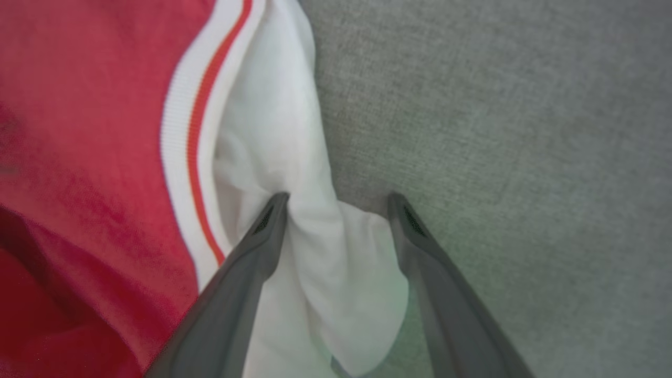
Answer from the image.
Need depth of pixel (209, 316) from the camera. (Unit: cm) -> 6.1
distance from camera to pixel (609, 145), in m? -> 0.076
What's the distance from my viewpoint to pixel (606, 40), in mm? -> 70
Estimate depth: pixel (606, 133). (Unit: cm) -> 7.6
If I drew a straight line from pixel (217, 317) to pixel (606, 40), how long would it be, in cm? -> 13.3
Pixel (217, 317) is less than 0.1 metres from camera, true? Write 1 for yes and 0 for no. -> 1
